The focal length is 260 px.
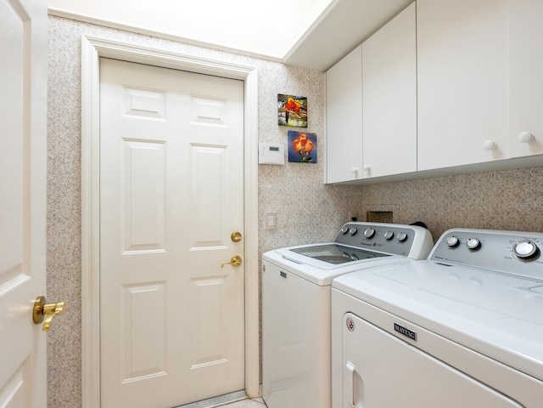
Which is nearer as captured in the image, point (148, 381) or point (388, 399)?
point (388, 399)

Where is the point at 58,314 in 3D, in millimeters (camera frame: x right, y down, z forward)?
(-578, 298, 701)

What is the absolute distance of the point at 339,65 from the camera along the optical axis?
5.42 feet

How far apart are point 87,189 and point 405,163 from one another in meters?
1.58

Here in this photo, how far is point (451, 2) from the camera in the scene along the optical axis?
3.27 feet

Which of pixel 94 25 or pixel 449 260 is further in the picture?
pixel 94 25

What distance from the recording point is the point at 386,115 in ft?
4.27

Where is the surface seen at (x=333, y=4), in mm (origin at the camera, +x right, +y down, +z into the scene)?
(292, -945, 1229)

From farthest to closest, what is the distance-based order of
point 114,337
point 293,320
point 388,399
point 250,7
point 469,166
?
1. point 250,7
2. point 114,337
3. point 293,320
4. point 469,166
5. point 388,399

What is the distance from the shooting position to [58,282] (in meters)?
1.30

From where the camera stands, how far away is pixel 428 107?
1099 millimetres

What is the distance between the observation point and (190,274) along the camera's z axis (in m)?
1.58

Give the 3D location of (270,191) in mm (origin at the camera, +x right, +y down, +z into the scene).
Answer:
(-8, -81, 1698)

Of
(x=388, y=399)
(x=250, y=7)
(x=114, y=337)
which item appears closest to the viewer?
(x=388, y=399)

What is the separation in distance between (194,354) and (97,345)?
525 mm

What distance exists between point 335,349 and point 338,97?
1.43 meters

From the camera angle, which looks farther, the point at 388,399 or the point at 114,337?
the point at 114,337

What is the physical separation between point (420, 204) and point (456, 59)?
2.61 ft

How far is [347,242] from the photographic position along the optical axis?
1676mm

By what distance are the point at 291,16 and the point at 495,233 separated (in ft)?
5.88

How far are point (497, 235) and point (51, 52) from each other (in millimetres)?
2211

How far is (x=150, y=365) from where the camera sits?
149 cm

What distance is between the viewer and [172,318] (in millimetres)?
1535
